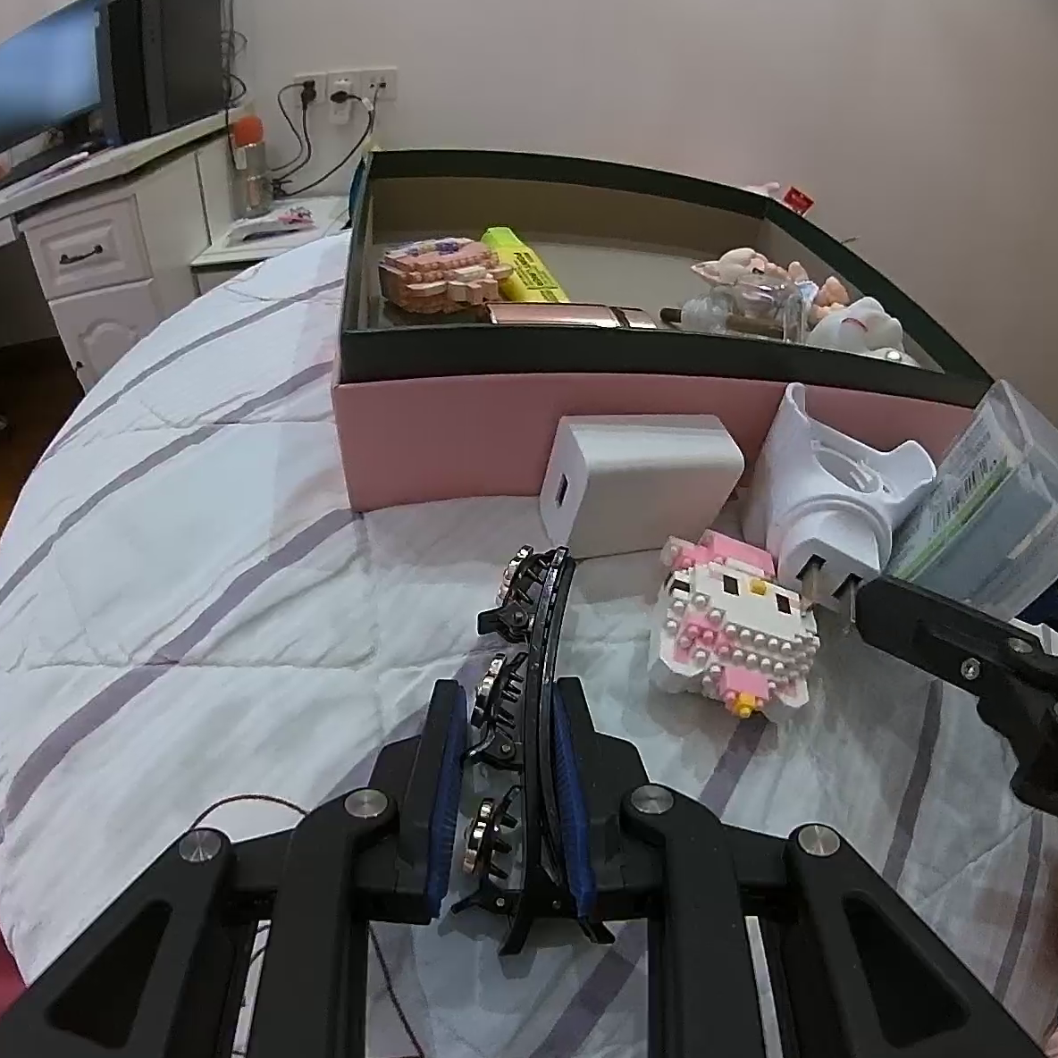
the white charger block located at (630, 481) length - 0.055 metres
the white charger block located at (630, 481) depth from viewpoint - 0.137 metres
